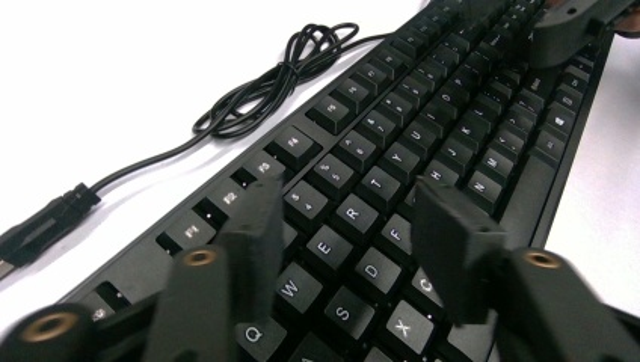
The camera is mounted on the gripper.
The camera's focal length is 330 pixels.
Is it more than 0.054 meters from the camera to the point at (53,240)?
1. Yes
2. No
1. Yes
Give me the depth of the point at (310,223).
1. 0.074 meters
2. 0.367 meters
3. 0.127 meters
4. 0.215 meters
3. 0.127 meters
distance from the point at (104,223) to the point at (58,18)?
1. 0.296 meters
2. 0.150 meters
2. 0.150 meters
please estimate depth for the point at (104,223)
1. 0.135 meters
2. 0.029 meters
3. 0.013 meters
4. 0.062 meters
1. 0.135 meters
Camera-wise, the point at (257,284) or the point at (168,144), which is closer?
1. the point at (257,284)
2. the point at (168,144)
1. the point at (257,284)
